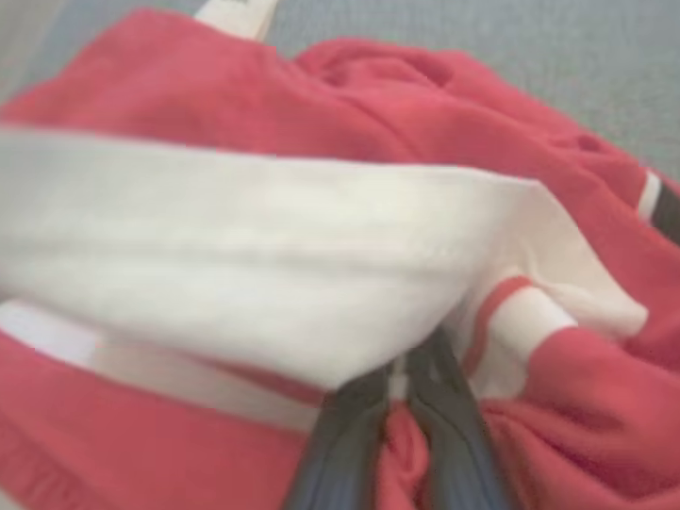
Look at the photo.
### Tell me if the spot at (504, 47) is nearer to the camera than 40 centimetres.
yes

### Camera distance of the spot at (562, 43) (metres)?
Maybe 0.163 metres.

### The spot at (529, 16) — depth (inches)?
6.8 inches from the camera.

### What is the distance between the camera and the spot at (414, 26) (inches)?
Roughly 6.8 inches from the viewpoint.

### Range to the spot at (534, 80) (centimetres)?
Roughly 15.6 centimetres from the viewpoint.

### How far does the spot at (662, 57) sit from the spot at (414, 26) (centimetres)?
9.1 centimetres or so.

